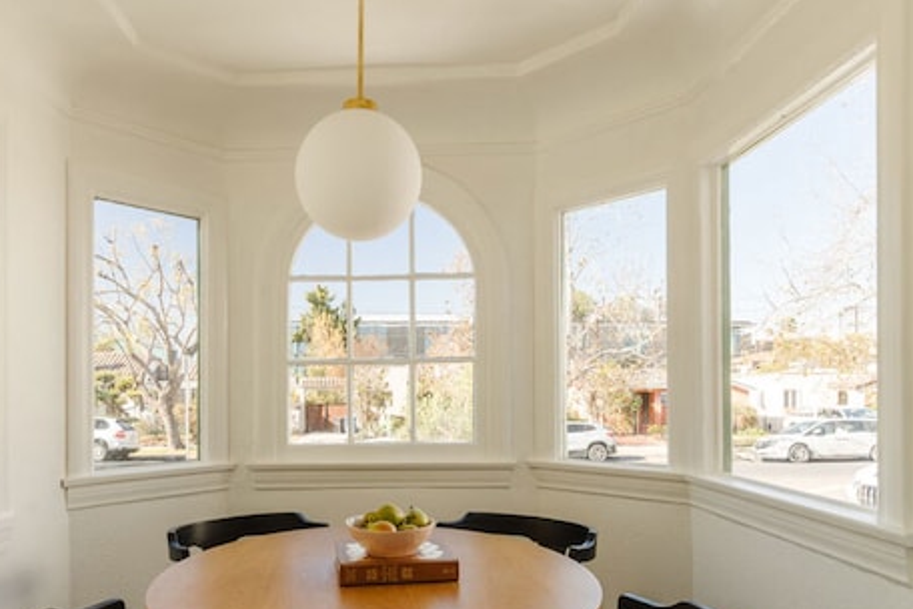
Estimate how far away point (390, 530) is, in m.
1.61
